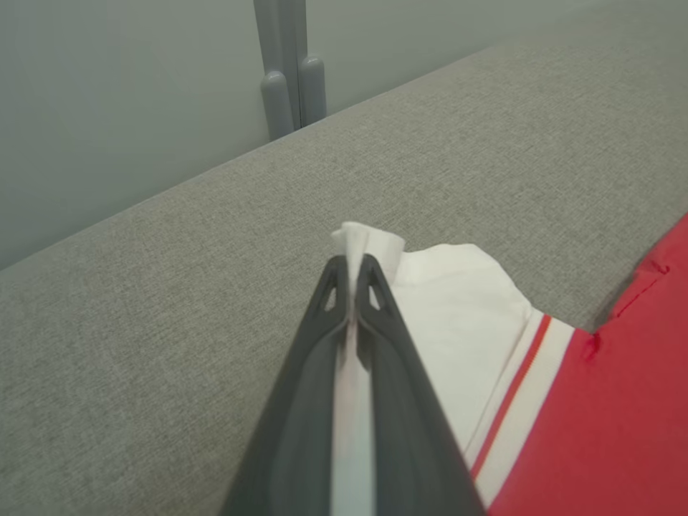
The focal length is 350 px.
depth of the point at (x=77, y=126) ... 13.1 inches.
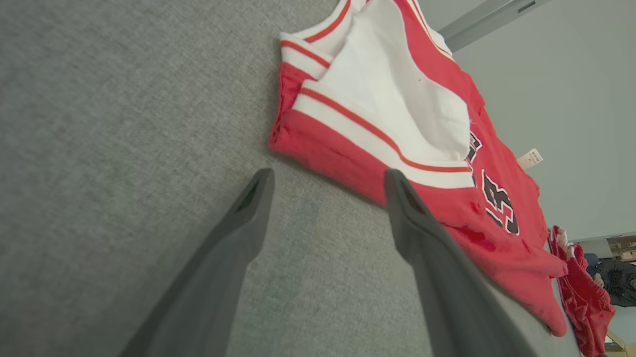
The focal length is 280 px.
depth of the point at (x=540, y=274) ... 10.7 inches.
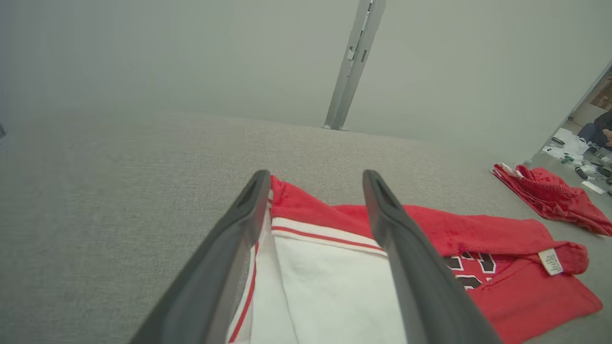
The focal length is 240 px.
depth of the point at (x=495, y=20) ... 27.3 inches.
